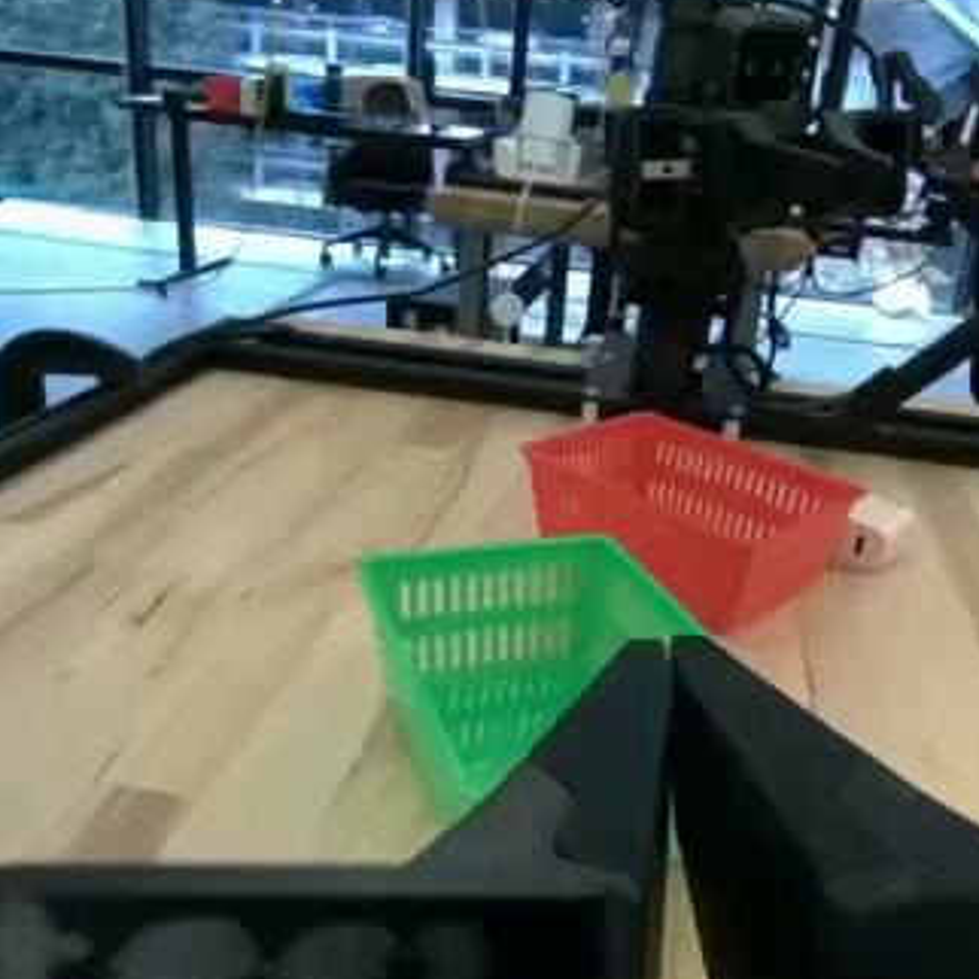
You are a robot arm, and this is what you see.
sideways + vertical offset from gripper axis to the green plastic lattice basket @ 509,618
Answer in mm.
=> You'd move 43 mm to the left and 123 mm down.
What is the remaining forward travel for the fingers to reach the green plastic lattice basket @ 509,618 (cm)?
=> The green plastic lattice basket @ 509,618: 26.8 cm.
